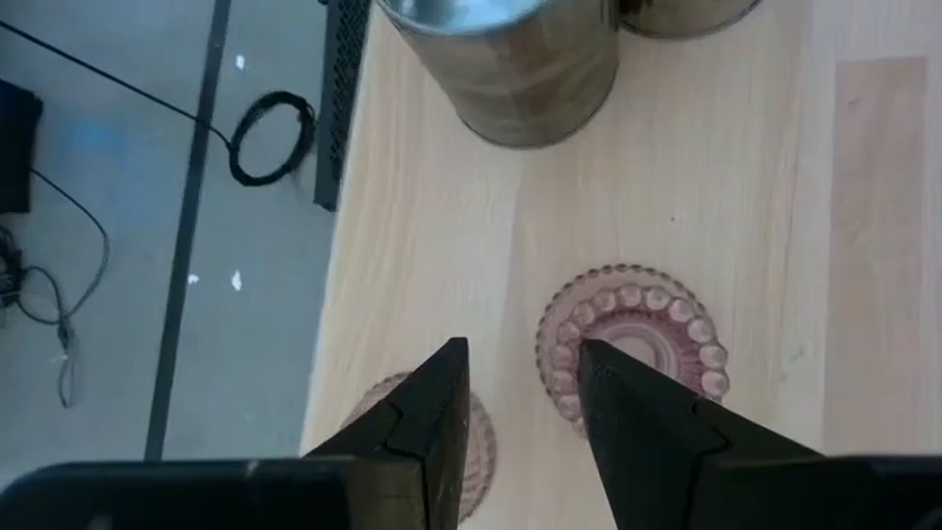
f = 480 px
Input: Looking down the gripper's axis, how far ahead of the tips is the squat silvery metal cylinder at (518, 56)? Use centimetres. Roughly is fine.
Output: 6 centimetres
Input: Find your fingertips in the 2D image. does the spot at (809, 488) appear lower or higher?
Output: lower
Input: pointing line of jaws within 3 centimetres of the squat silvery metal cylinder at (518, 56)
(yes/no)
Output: no
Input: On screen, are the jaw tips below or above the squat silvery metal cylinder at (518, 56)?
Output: below
